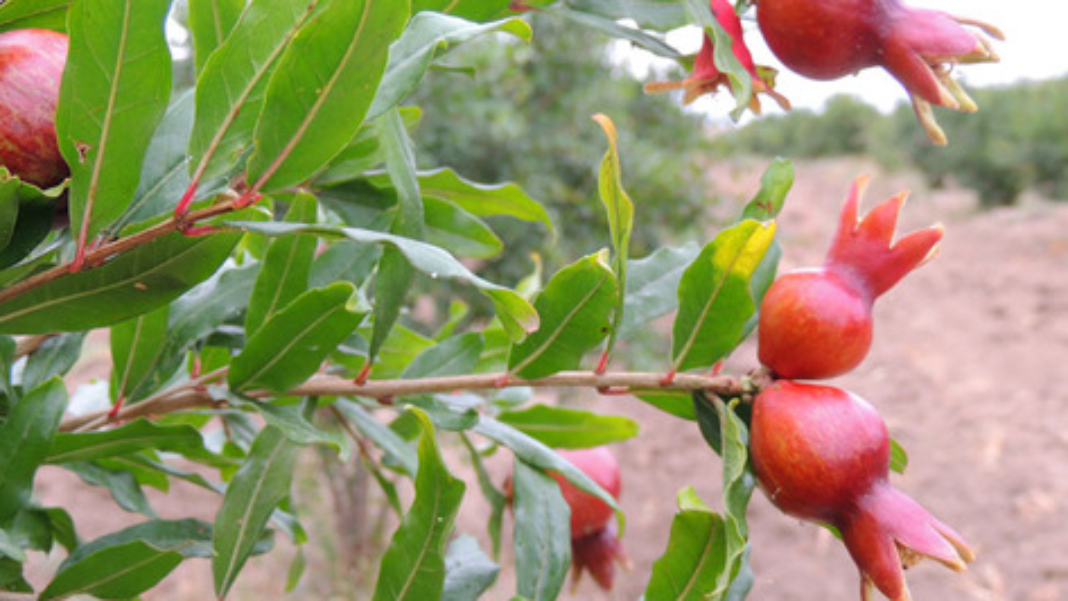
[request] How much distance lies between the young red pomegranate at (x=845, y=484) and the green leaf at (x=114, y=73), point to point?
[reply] roughly 6.4 in
